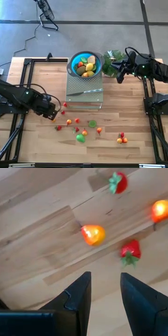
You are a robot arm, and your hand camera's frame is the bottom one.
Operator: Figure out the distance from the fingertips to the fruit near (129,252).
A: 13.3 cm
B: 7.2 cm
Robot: A: 13.3 cm
